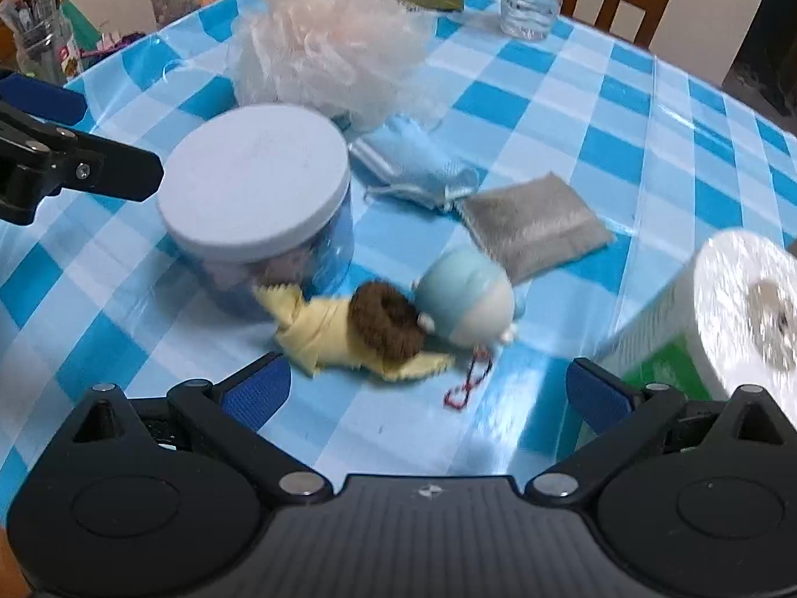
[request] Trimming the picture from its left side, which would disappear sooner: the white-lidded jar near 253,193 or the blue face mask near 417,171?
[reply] the white-lidded jar
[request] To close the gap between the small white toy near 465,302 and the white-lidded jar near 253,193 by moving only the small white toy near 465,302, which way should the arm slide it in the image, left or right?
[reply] left
